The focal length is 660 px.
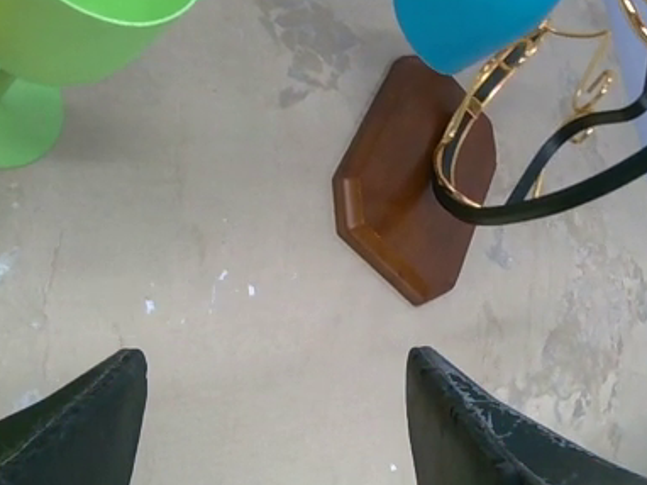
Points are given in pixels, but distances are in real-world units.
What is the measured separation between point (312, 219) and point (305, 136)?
64 millimetres

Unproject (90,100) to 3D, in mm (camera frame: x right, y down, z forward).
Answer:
(-137, -83, 385)

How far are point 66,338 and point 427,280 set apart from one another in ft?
0.901

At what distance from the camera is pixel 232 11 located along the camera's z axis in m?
0.472

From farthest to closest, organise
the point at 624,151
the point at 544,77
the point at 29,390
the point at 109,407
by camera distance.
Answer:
the point at 624,151, the point at 544,77, the point at 29,390, the point at 109,407

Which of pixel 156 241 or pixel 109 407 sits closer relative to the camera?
pixel 109 407

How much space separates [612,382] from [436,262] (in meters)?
0.285

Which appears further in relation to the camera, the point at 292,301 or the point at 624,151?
the point at 624,151

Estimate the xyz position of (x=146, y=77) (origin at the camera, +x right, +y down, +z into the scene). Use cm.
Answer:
(-11.1, -10.4, 41.3)

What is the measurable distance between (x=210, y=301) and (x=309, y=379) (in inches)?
3.43

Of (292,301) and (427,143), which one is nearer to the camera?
(292,301)

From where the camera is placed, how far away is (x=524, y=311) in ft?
1.991

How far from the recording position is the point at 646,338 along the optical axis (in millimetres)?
739

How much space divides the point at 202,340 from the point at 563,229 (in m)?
0.434

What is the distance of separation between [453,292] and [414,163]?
112 mm

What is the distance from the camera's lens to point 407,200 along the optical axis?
51.9cm

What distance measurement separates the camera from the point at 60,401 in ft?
0.347

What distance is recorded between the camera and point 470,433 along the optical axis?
0.094 meters

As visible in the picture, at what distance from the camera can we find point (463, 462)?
0.097m

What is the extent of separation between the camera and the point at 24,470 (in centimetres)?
8.2

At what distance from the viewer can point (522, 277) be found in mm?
617

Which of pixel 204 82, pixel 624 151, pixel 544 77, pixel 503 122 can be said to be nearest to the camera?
pixel 204 82

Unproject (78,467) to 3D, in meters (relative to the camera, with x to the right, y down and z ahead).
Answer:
(-0.039, 0.035, 0.102)
